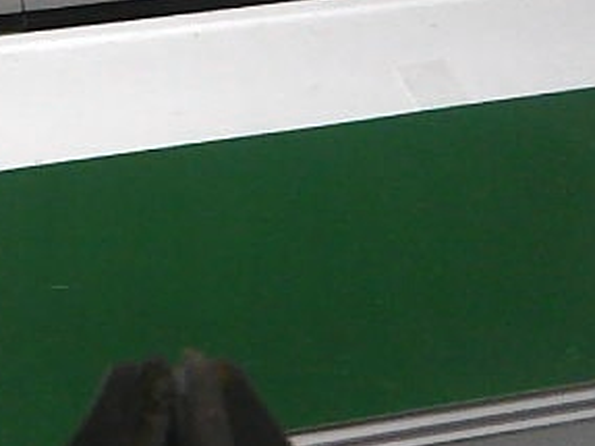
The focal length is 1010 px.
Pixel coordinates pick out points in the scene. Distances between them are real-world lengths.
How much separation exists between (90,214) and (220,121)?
0.16 meters

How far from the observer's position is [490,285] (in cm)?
39.9

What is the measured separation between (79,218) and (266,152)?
87 mm

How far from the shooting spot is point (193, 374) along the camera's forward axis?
0.11m

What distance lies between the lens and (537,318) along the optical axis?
0.39 meters

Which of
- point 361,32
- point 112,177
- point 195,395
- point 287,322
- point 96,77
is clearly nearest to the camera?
point 195,395

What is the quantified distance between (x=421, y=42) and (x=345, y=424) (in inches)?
12.52

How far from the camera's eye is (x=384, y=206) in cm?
42.4

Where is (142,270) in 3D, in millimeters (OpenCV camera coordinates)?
(-60, 19, 392)

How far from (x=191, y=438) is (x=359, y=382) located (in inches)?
10.62

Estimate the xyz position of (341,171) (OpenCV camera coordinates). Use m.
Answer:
(0.018, -0.022, 0.436)

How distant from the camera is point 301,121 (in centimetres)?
56.1

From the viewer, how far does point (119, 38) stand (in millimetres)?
601

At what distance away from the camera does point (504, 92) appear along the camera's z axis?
1.921 feet

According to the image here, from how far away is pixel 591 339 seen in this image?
0.38 metres

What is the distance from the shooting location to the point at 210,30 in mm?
610

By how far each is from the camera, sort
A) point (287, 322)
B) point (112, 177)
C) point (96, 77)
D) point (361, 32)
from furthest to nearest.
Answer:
1. point (361, 32)
2. point (96, 77)
3. point (112, 177)
4. point (287, 322)

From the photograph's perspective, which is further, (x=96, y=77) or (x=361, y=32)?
(x=361, y=32)

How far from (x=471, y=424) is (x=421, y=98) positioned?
0.25 m

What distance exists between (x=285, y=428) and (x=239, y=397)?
25.2cm

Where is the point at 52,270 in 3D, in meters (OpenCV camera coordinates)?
(-0.095, 0.019, 0.389)

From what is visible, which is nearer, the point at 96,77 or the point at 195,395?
the point at 195,395
